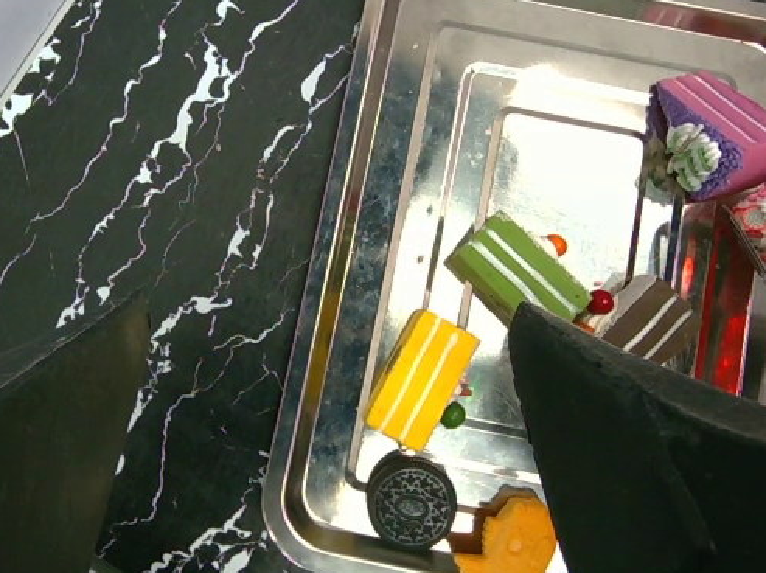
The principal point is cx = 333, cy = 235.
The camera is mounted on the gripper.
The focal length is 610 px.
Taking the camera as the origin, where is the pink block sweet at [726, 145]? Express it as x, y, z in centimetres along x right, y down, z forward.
[19.3, -4.4, 29.5]
